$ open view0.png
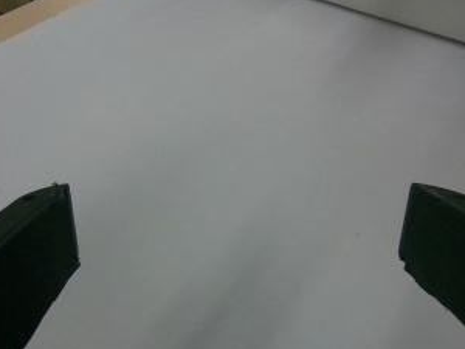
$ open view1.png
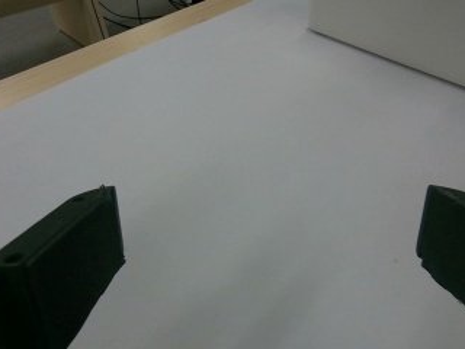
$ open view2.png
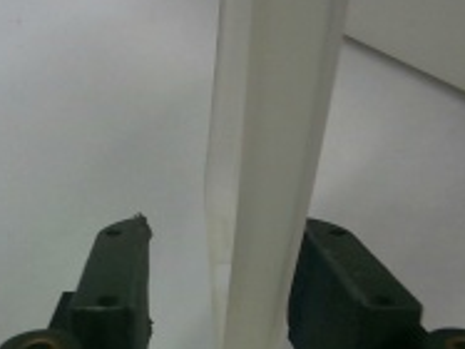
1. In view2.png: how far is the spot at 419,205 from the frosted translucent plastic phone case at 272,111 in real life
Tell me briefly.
I'd say 0.180 m.
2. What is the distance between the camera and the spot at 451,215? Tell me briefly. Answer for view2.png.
Around 0.229 m.
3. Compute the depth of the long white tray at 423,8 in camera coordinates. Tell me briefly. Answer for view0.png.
Roughly 0.302 m from the viewpoint.
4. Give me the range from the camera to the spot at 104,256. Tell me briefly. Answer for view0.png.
It's about 0.180 m away.
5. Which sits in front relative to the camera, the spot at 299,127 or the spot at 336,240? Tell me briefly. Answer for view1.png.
I'd say the spot at 336,240.
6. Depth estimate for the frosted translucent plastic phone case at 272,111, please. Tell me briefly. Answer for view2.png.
About 0.067 m.
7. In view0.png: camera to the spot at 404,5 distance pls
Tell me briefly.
The spot at 404,5 sits about 0.309 m away.
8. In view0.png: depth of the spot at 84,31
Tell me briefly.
Depth: 0.321 m.
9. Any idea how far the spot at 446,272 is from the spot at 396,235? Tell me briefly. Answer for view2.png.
They're about 0.023 m apart.
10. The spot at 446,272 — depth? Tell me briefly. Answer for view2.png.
The camera is 0.210 m from the spot at 446,272.
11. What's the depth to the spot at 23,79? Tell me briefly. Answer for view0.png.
I'd say 0.273 m.
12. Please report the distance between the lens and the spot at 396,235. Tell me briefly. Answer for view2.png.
Roughly 0.219 m from the viewpoint.
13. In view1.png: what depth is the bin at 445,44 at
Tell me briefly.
I'd estimate 0.302 m.
